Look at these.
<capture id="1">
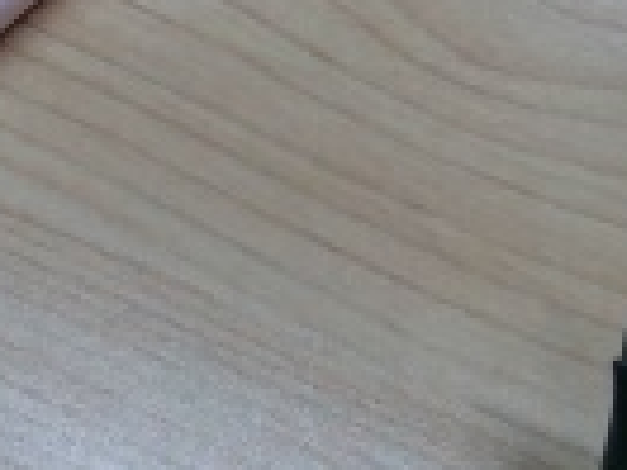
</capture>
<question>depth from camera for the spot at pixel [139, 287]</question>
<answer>About 11.5 centimetres.</answer>
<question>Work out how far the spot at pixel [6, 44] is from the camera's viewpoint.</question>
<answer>About 13.2 centimetres.</answer>
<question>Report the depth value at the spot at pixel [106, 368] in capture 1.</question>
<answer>About 10.9 centimetres.</answer>
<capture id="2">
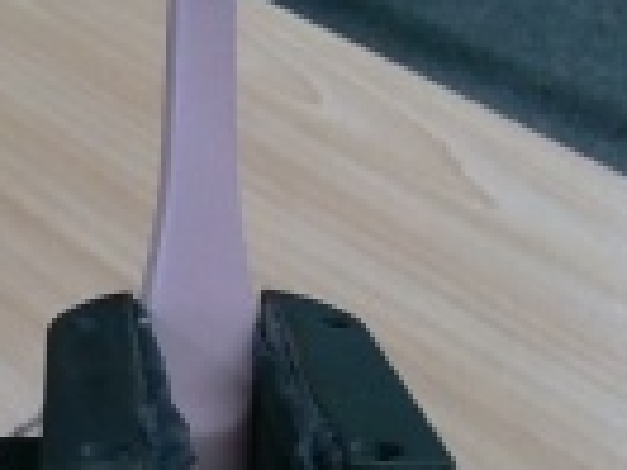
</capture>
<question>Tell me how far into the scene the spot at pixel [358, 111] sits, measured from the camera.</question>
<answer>About 44.4 centimetres.</answer>
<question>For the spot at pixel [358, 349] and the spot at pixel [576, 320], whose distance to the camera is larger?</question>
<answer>The spot at pixel [576, 320].</answer>
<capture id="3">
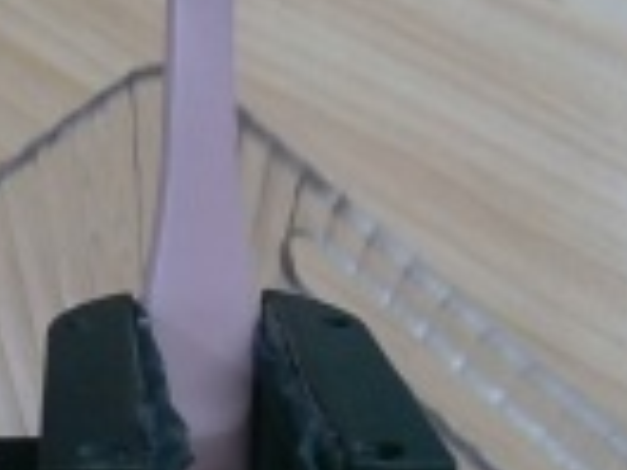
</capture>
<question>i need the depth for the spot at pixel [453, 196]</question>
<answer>About 28.8 centimetres.</answer>
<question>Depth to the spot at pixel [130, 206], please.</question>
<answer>About 15.6 centimetres.</answer>
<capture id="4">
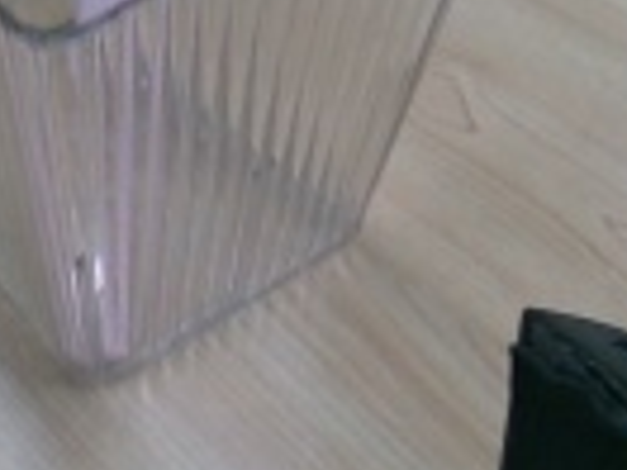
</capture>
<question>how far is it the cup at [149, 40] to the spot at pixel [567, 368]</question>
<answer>About 7.2 centimetres.</answer>
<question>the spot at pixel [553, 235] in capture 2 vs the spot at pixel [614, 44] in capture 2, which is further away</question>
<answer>The spot at pixel [614, 44] in capture 2.</answer>
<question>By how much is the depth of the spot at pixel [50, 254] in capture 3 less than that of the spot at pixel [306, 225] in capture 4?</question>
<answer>7.5 centimetres.</answer>
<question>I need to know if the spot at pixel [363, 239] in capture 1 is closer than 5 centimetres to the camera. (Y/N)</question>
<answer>N.</answer>
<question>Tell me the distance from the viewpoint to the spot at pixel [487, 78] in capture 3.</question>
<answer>About 31.5 centimetres.</answer>
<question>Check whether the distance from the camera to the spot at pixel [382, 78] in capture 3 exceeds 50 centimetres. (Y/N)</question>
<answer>N.</answer>
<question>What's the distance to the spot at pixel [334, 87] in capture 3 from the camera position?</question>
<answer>About 30.7 centimetres.</answer>
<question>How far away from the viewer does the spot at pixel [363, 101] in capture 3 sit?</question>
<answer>About 30.5 centimetres.</answer>
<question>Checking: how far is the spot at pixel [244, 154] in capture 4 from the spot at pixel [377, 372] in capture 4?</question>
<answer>About 6.9 centimetres.</answer>
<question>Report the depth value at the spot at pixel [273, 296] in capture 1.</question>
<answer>About 11.7 centimetres.</answer>
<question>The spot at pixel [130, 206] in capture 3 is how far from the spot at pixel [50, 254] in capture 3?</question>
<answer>About 1.5 centimetres.</answer>
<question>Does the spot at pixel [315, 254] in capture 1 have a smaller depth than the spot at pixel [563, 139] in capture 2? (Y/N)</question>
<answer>Y.</answer>
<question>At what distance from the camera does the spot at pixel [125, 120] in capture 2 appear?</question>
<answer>About 42.9 centimetres.</answer>
